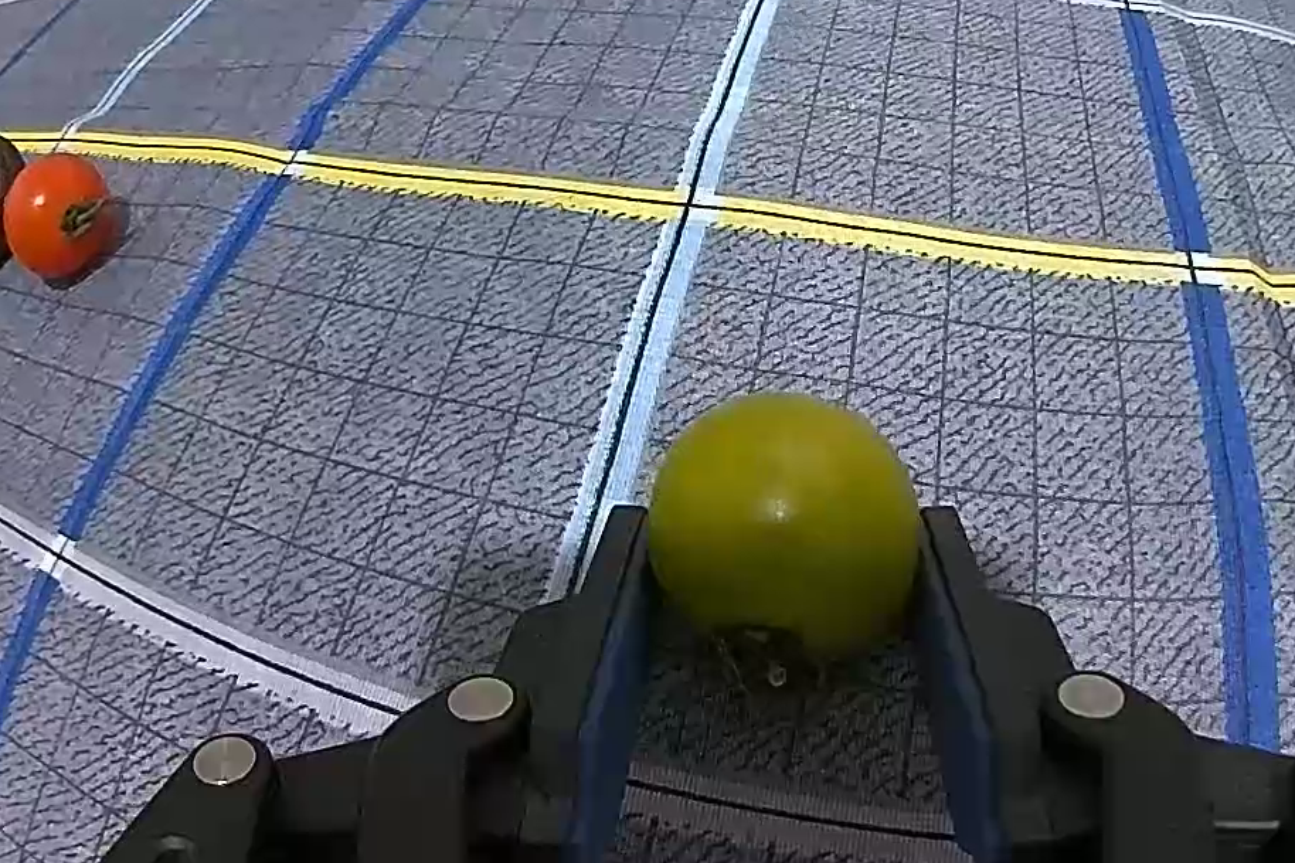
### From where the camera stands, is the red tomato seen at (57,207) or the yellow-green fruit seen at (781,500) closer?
yellow-green fruit

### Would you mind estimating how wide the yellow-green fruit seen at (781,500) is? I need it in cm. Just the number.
3.4

